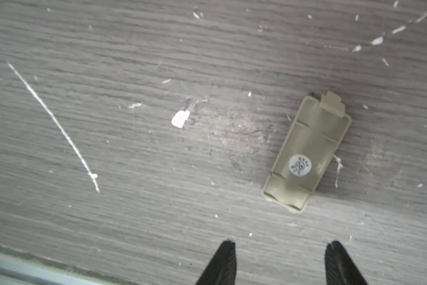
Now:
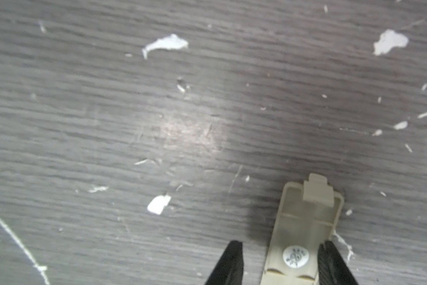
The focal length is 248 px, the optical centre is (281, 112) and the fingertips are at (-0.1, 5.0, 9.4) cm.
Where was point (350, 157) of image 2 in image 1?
[335, 72]
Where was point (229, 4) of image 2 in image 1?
out of view
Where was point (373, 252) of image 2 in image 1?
[359, 165]
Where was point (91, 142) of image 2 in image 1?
[130, 65]
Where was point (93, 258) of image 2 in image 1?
[130, 167]
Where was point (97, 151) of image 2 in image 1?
[134, 72]
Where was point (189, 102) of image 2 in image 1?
[202, 27]
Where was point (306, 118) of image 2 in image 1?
[295, 37]
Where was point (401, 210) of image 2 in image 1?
[382, 123]
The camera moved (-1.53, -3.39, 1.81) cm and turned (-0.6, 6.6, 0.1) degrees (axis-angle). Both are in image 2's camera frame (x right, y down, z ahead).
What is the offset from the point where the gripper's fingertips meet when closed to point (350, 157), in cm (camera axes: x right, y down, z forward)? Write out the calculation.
In image 1: (335, 72)
Lens distortion: small
Corrected for the turn = (335, 72) rotated by (0.6, -6.6, -0.1) degrees = (306, 70)
Parallax in y = 70 - 157 = -87 px
Pixels from centre = 70 - 112 = -42 px
Depth = (focal length * move down - pixels from centre * move ahead) / parallax = (248 * (-3.39) - (-42) * 1.81) / (-87) = (-840.72 - (-76.02)) / (-87) = -764.7 / (-87) = 8.8 cm
Right of the camera = (x - centre x) * depth / focal length = (350 - 281) * 8.8 / 248 = 2.4 cm
Down from the camera = (y - centre y) * depth / focal length = (157 - 112) * 8.8 / 248 = 1.6 cm
Offset = (right, down, depth) - fingertips = (2.4, 1.6, 8.8) - (-0.1, 5.0, 9.4) = (2.5, -3.4, -0.6) cm
Is that point where the fingertips would close? no
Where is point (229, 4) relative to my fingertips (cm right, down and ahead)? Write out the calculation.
In image 1: out of view, so can't triangulate
Depth by eye: about 8.0 cm
Right of the camera: about -1.7 cm
Down from the camera: about -3.2 cm
Offset = (right, down, depth) - fingertips = (-1.7, -3.2, 8.0) - (-0.1, 5.0, 9.4) = (-1.6, -8.2, -1.4) cm
Is that point where the fingertips would close? no
